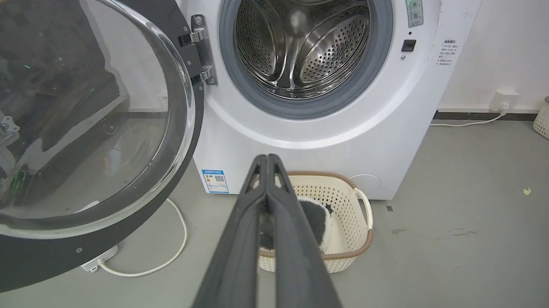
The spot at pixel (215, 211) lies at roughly 68.9 cm from the camera.
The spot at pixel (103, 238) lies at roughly 33.2 cm from the camera.
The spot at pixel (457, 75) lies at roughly 89.0 cm from the camera.
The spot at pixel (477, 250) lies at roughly 55.5 cm from the camera.
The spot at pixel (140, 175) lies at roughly 35.1 cm from the camera.
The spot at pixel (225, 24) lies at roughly 39.9 cm from the camera.
